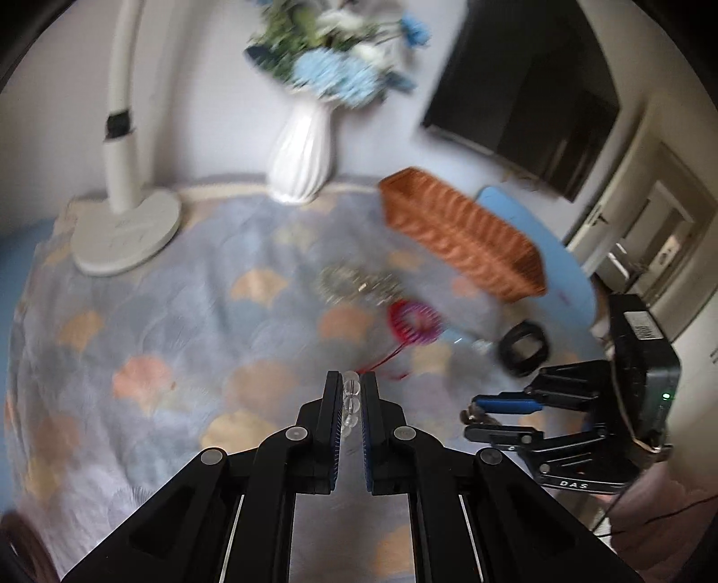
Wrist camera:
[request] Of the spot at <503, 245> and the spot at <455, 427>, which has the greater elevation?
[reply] spot at <503, 245>
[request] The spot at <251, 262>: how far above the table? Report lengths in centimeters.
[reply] 0.0
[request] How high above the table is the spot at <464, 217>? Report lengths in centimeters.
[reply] 2.9
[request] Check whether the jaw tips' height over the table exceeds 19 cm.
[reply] no
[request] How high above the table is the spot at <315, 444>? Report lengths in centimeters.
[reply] 12.3
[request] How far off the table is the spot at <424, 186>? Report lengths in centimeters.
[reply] 4.2
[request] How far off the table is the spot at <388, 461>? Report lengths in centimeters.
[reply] 12.9
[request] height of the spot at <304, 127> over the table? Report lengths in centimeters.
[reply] 11.8
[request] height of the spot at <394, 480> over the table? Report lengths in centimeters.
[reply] 13.1
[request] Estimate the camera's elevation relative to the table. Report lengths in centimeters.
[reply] 20.4
